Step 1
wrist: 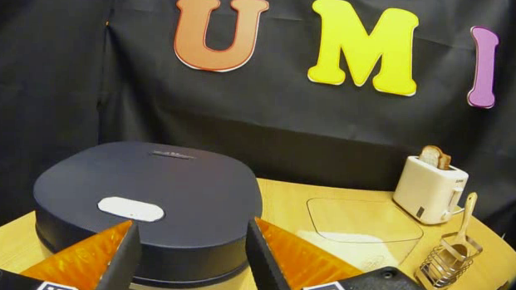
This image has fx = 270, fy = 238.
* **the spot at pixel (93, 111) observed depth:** 0.799 m.
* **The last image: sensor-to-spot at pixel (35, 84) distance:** 0.583 m.
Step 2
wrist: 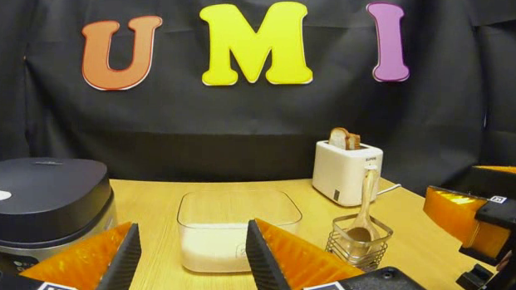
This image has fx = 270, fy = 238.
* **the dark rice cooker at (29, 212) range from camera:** 0.152 m.
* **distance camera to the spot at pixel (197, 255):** 0.327 m.
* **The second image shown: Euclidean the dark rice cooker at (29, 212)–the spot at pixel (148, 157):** 0.658 m.
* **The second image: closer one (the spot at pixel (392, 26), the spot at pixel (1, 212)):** The spot at pixel (1, 212).
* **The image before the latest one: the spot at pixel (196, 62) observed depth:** 0.739 m.
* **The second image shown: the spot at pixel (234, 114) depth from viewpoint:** 0.771 m.
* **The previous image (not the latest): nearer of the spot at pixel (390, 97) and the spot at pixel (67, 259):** The spot at pixel (67, 259).
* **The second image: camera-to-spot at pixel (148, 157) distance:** 0.790 m.
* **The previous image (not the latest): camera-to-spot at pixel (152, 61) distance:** 0.738 m.
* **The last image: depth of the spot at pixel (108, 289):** 0.078 m.
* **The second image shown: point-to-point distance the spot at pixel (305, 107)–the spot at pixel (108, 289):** 0.746 m.
